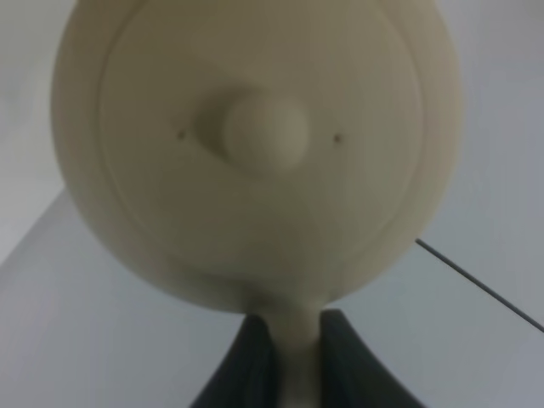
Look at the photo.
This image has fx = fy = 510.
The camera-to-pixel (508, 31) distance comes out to 27.2 centimeters.
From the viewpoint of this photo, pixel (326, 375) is 9.9 centimeters away.
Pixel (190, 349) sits 28.4 centimeters from the camera.
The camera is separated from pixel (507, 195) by 27.7 centimeters.
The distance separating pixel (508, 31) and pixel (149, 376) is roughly 26.8 centimeters.
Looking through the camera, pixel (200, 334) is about 28.4 centimeters away.
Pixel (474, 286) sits 28.4 centimeters from the camera.
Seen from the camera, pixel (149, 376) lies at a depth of 28.5 centimeters.
